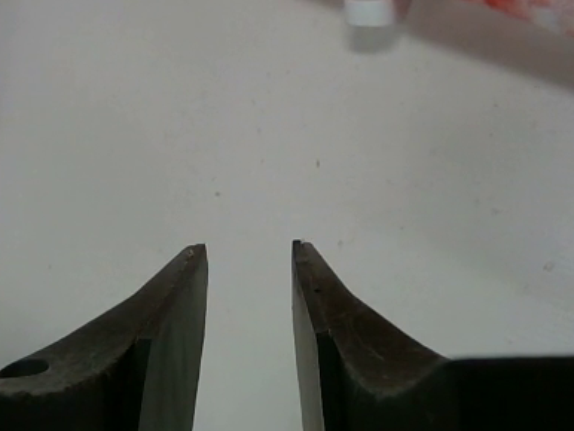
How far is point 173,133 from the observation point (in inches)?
15.58

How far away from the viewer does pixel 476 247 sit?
0.923ft

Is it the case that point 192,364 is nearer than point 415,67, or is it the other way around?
point 192,364

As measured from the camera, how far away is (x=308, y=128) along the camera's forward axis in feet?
1.12

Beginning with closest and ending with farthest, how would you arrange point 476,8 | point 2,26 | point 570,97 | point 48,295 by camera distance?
1. point 570,97
2. point 476,8
3. point 48,295
4. point 2,26

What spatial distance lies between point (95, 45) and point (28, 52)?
0.09 meters

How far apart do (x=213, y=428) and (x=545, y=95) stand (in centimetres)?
24.9

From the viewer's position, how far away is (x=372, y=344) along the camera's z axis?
0.09m

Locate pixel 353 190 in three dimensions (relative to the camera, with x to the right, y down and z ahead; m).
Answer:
(0.036, -0.014, 0.319)

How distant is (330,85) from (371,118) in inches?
1.36

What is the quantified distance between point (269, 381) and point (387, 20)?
0.20 m

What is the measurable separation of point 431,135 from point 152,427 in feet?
0.80

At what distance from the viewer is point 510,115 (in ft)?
0.93

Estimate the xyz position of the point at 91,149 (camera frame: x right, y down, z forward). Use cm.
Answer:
(-14.7, -5.0, 43.7)

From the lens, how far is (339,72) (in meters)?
0.34

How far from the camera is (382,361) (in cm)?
7.7

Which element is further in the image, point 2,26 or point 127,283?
point 2,26

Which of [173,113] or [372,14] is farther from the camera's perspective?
[173,113]

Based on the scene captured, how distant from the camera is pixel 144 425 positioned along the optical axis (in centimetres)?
8.2

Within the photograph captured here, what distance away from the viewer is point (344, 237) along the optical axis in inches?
12.49

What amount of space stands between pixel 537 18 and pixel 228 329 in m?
0.23

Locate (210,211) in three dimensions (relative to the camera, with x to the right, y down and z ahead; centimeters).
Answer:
(-4.8, -0.3, 36.7)

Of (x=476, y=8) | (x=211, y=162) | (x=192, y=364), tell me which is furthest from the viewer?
(x=211, y=162)
